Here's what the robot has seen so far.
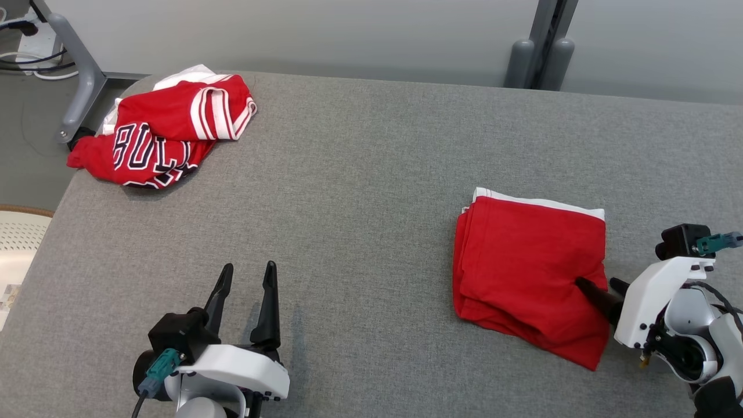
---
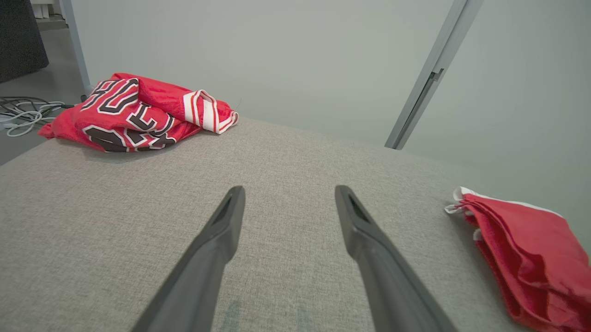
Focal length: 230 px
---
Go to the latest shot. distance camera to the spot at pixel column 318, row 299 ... 0.167 meters.
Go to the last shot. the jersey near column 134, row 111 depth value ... 0.238 meters.
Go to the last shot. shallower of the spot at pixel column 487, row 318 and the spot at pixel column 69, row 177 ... The spot at pixel column 487, row 318.
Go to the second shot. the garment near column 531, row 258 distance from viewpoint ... 0.182 meters.
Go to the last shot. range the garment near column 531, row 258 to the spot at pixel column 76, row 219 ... 0.382 meters.
